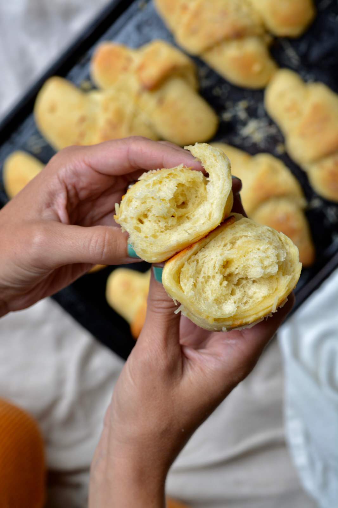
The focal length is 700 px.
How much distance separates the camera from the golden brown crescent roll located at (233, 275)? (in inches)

Estimated at 14.6 inches.

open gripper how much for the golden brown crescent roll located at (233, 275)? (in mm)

Approximately 70 millimeters.

